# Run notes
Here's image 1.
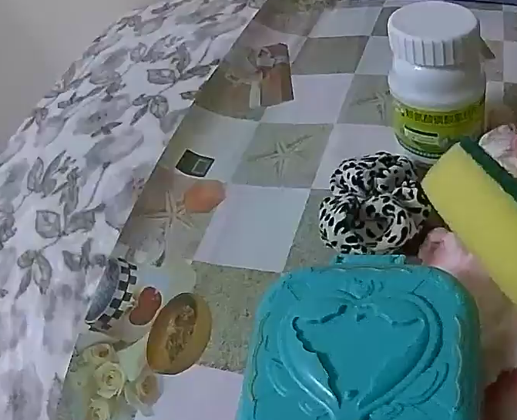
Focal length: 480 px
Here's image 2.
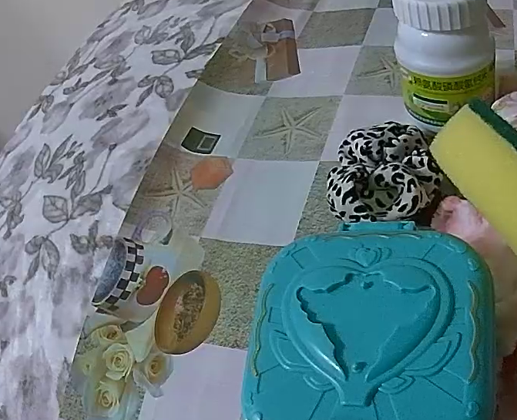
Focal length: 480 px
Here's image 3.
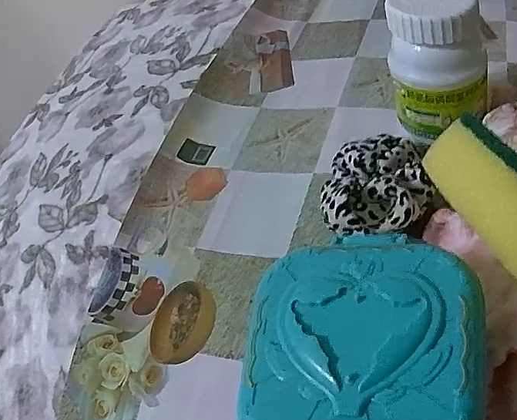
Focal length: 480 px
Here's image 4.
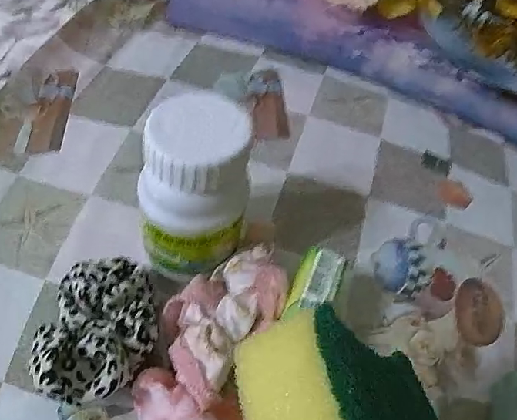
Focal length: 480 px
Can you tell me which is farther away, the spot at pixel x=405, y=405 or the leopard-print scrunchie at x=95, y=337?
The leopard-print scrunchie at x=95, y=337
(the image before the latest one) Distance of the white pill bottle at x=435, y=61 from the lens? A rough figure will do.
24 centimeters
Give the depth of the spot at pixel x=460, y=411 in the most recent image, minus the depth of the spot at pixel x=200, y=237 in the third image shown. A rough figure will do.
-6 centimeters
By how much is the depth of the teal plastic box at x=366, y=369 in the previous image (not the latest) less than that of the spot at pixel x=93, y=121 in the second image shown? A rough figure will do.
34 centimeters
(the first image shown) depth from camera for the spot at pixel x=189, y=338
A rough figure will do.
27 centimeters
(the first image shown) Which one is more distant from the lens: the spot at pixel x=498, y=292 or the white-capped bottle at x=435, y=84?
The white-capped bottle at x=435, y=84
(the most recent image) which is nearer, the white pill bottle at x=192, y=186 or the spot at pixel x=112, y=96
The white pill bottle at x=192, y=186
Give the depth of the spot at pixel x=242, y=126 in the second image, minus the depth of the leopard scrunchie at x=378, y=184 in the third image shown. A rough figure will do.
12 centimeters
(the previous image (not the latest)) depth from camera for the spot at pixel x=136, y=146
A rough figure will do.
42 centimeters
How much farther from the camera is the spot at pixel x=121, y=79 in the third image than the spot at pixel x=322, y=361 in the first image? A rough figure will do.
37 centimeters
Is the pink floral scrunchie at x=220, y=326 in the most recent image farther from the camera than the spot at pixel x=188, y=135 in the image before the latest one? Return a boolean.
False
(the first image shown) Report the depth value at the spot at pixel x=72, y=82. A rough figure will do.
60 centimeters
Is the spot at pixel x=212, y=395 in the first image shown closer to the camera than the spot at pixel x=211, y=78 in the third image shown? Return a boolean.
True
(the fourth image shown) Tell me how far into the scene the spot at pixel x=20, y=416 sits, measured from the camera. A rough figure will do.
22 centimeters
